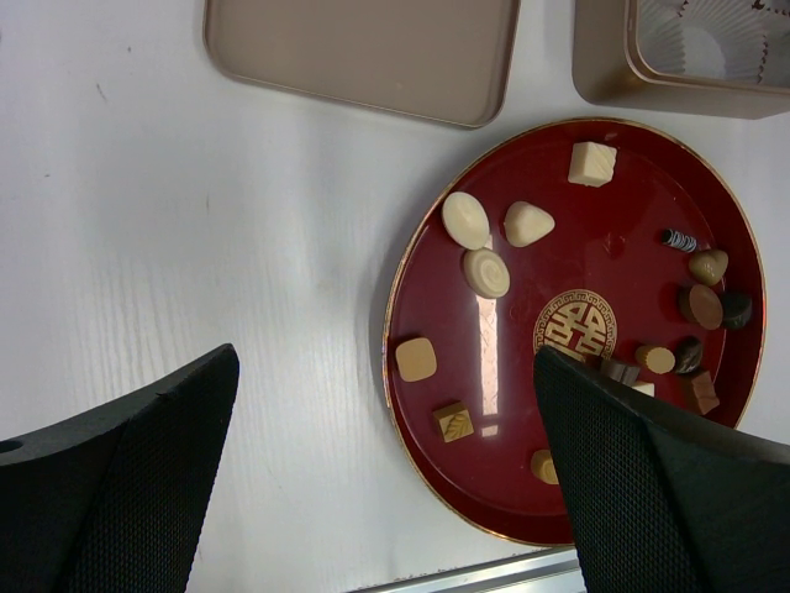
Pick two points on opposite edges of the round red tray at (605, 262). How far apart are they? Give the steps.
Actual size ≈ 29.3 cm
Opposite edges: (403, 438), (735, 201)
Apparent size = √((735 - 403)² + (438 - 201)²) = 408 px
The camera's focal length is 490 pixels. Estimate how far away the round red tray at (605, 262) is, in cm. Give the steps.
Distance from the camera = focal length × actual size / apparent size = 490 × 29.3 / 408 = 35.2 cm
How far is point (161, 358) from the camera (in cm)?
29.1
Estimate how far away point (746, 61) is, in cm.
33.7
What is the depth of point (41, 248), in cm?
26.9
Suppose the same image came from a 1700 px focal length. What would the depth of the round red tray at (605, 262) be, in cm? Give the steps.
Distance from the camera = focal length × actual size / apparent size = 1700 × 29.3 / 408 = 122.1 cm
